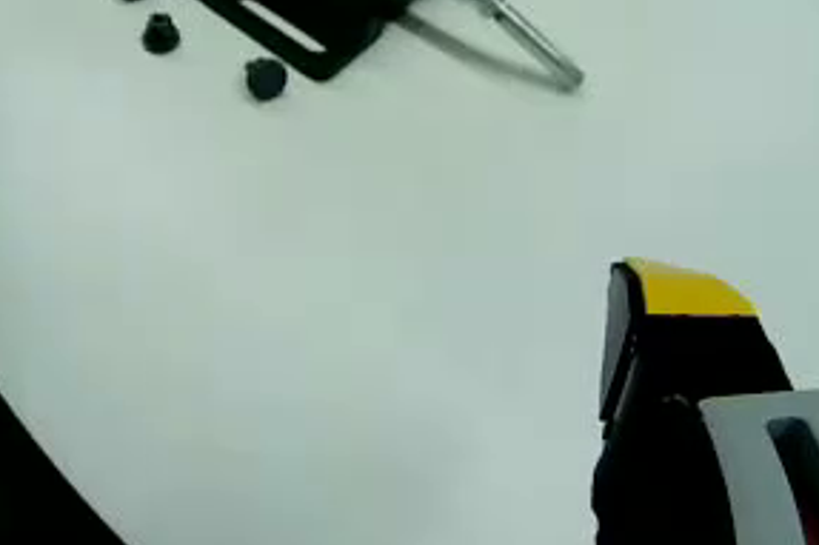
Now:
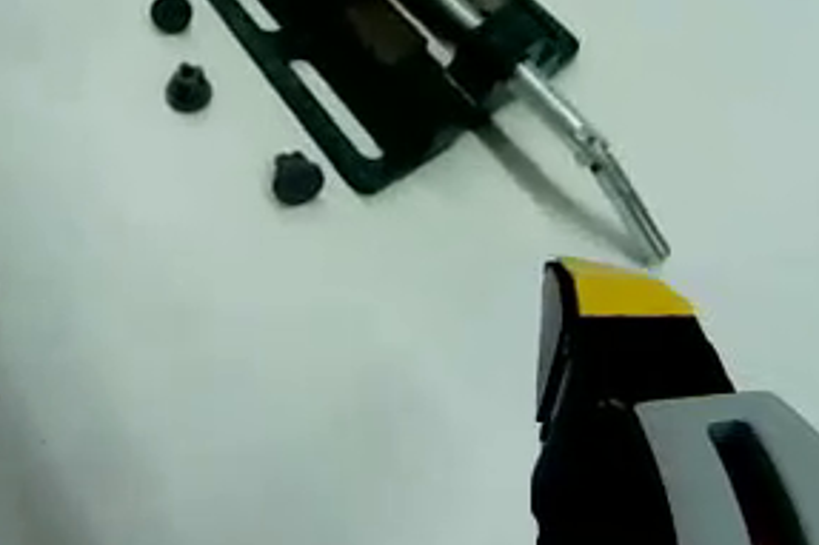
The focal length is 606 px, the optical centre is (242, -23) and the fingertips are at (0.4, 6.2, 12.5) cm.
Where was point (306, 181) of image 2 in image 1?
[273, 78]
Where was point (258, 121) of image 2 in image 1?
[222, 46]
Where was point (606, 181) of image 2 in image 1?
[510, 26]
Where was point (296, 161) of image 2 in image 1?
[262, 64]
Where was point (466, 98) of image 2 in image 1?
out of view
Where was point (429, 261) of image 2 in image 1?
[385, 119]
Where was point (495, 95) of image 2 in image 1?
out of view
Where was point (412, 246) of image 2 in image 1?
[368, 112]
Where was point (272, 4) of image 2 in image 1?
out of view
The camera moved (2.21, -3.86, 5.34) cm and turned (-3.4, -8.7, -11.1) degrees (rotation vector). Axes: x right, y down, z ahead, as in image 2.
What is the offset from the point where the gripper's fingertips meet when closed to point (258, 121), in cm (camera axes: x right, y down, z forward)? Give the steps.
In image 1: (222, 46)
Lens distortion: small
Corrected for the turn = (222, 46) rotated by (3.4, 8.7, 11.1) degrees = (304, 14)
Parallax in y = 14 - 121 = -107 px
Pixels from centre = 14 - (-23) = 37 px
Depth = (focal length * move down - pixels from centre * move ahead) / parallax = (606 * (-3.86) - 37 * 5.34) / (-107) = (-2339.16 - 197.58) / (-107) = -2536.74 / (-107) = 23.7 cm
Right of the camera = (x - centre x) * depth / focal length = (258 - 242) * 23.7 / 606 = 0.6 cm
Down from the camera = (y - centre y) * depth / focal length = (121 - (-23)) * 23.7 / 606 = 5.6 cm
From the fingertips = (right, down, depth) - fingertips = (0.6, 5.6, 23.7) - (0.4, 6.2, 12.5) = (0.2, -0.6, 11.2) cm
Between the fingers? no
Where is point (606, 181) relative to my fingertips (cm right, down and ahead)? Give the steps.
In image 1: (510, 26)
Lens distortion: too large to triangulate
Estimated depth: about 18.3 cm
Right of the camera: about 13.2 cm
Down from the camera: about 7.4 cm
From the fingertips = (right, down, depth) - fingertips = (13.2, 7.4, 18.3) - (0.4, 6.2, 12.5) = (12.8, 1.2, 5.8) cm
Between the fingers? no
